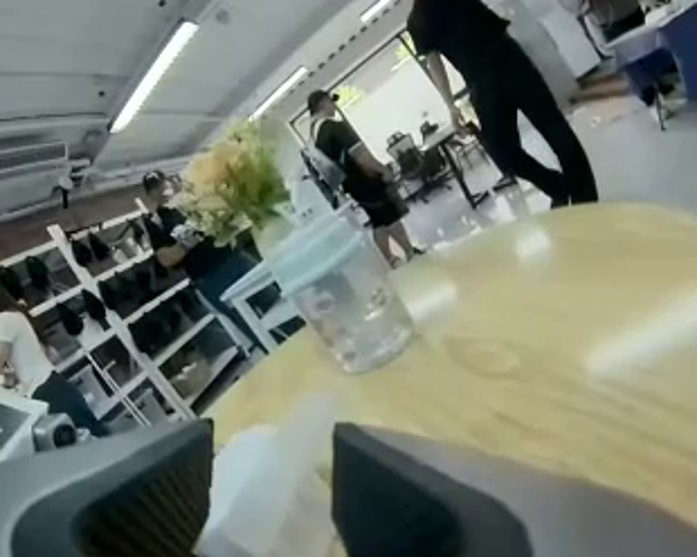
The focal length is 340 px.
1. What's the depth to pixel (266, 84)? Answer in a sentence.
Along the camera's viewing axis, pixel (266, 84) is 4.10 m out.
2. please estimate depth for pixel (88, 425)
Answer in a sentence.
The range from the camera to pixel (88, 425) is 1.35 m.
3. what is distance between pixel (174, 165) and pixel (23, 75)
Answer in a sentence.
Going straight from pixel (174, 165) to pixel (23, 75) covers 2.43 m.
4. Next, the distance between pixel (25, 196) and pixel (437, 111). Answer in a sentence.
Pixel (25, 196) and pixel (437, 111) are 5.58 m apart.
